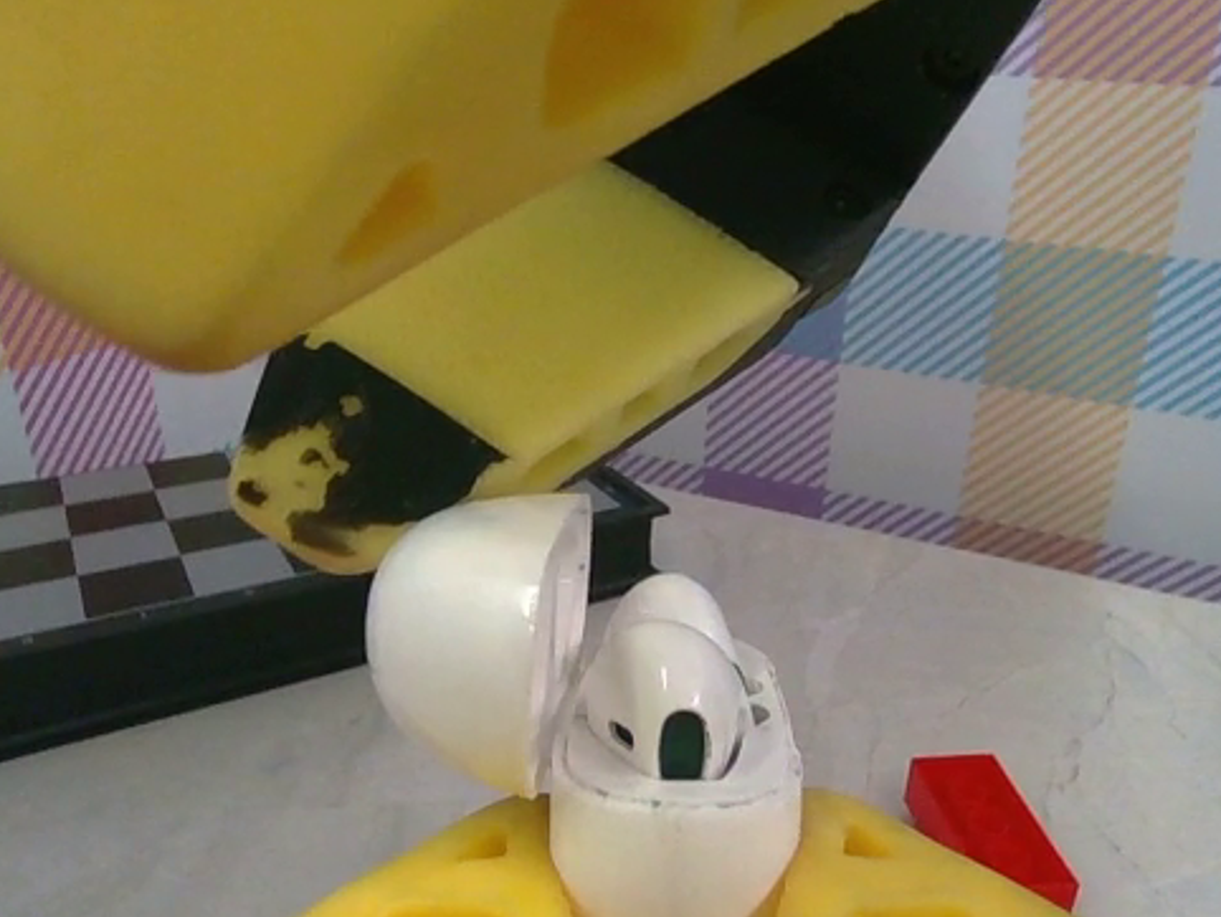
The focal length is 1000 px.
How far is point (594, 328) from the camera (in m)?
0.11
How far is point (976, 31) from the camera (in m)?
0.10
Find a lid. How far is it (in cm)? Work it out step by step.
Location: (474, 606)
Opposite edges: (448, 757), (499, 499)
Apparent size = sqrt((499 - 448)^2 + (757 - 499)^2) = 263 px
Physical size ≈ 2.1 cm
Depth = focal length * physical size / apparent size = 1000 * 2.1 / 263 = 8.0 cm
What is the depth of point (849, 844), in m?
0.08
